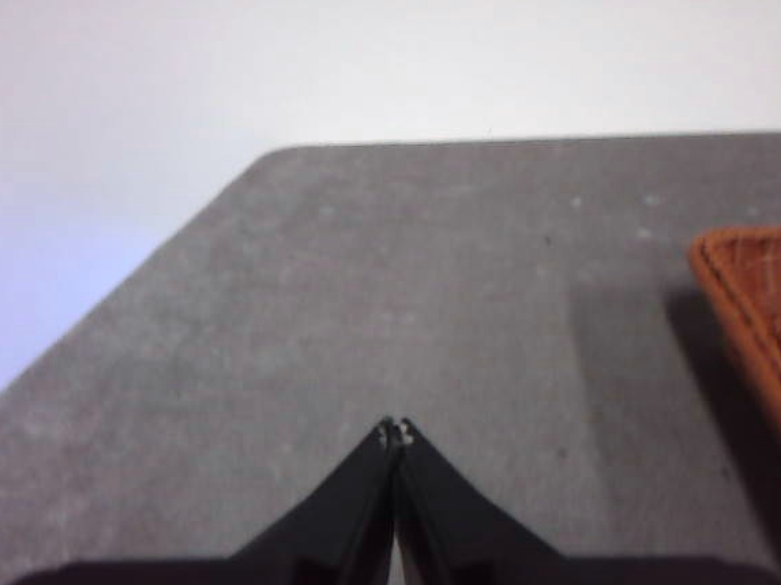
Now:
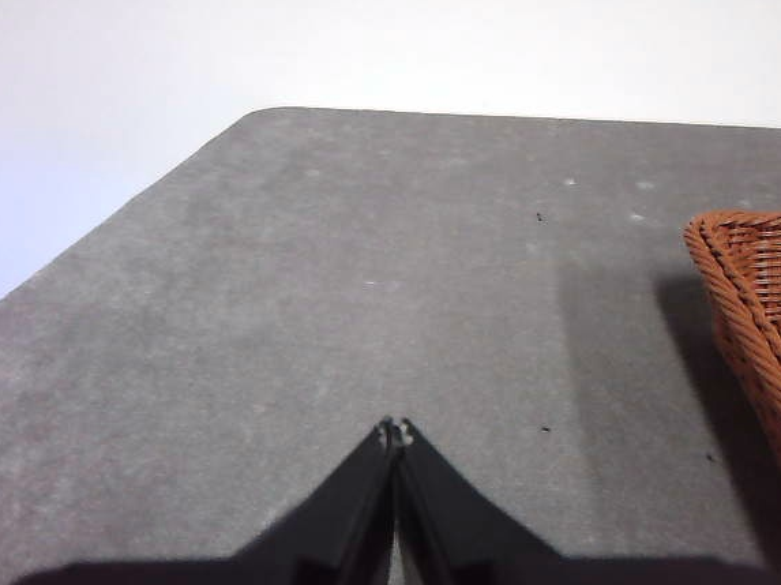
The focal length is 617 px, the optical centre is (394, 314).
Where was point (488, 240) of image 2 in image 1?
[499, 267]
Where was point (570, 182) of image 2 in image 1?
[577, 202]
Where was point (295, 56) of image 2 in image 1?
[303, 98]
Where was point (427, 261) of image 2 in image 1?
[440, 291]
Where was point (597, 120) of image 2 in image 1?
[601, 137]
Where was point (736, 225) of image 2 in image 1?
[738, 242]
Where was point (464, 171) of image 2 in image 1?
[472, 198]
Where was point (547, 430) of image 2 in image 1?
[563, 453]
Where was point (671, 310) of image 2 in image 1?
[681, 325]
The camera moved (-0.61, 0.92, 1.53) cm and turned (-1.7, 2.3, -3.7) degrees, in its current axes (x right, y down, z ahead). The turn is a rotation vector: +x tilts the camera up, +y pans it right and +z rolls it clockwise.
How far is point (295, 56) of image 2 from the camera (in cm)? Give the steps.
In image 1: (303, 98)
Lens distortion: small
Corrected for the turn = (303, 98) rotated by (1.7, -2.3, 3.7) degrees = (291, 69)
Shift in y = 69 − 56 = 13 px
Pixels from centre = 69 − 314 = -245 px
Depth = (focal length × move down − pixels from centre × move ahead) ÷ shift = (617 × 0.92 − (-245) × 1.53) ÷ 13 = (567.64 − (-374.85)) ÷ 13 = 942.49 ÷ 13 = 72.5 cm
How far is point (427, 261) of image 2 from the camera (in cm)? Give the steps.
In image 1: (440, 291)
Lens distortion: small
Corrected for the turn = (440, 291) rotated by (1.7, -2.3, 3.7) degrees = (417, 275)
Shift in y = 275 − 261 = 14 px
Pixels from centre = 275 − 314 = -39 px
Depth = (focal length × move down − pixels from centre × move ahead) ÷ shift = (617 × 0.92 − (-39) × 1.53) ÷ 14 = (567.64 − (-59.67)) ÷ 14 = 627.31 ÷ 14 = 44.8 cm
